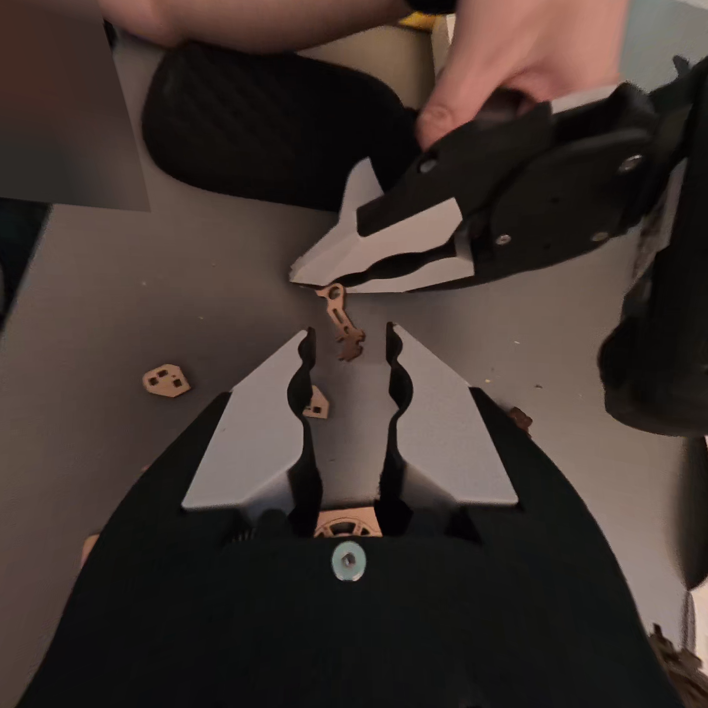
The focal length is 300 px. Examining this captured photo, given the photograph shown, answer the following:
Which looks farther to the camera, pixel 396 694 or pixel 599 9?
pixel 599 9

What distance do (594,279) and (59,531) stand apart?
0.375m

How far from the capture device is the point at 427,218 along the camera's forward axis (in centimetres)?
12.1

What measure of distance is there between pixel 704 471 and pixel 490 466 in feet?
0.857

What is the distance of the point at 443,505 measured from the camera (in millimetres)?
64

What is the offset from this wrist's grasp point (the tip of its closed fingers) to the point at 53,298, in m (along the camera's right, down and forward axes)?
(-0.164, -0.017, 0.011)

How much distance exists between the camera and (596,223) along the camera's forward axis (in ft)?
0.399

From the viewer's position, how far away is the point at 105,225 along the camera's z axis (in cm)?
18.1

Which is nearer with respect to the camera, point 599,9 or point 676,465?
point 599,9

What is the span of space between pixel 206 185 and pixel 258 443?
195 millimetres

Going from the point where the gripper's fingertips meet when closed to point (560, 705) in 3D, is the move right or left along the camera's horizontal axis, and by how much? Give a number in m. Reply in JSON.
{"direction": "right", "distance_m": 0.027}

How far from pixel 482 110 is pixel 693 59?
1.677ft

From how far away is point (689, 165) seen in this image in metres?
0.086

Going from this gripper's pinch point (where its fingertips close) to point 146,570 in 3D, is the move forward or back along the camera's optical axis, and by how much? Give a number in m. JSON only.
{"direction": "back", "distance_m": 0.101}

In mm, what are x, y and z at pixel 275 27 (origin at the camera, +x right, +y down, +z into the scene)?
(-50, -209, 190)

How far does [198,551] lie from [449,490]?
0.051 meters

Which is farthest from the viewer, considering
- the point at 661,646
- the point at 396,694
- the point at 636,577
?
the point at 636,577

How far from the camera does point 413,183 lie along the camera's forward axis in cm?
10.6

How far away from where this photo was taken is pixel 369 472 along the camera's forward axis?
6.64 inches

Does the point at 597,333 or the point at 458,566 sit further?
the point at 597,333

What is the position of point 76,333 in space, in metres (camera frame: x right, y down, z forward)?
(-0.151, -0.011, 0.161)

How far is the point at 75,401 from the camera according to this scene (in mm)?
152

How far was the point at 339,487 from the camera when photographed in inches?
6.44

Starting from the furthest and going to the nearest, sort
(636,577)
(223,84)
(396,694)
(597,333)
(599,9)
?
1. (597,333)
2. (223,84)
3. (636,577)
4. (599,9)
5. (396,694)

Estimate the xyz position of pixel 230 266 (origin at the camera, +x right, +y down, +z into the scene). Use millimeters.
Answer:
(-79, -56, 189)

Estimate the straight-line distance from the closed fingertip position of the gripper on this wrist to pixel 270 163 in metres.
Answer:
0.130

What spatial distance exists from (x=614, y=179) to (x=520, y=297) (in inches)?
5.05
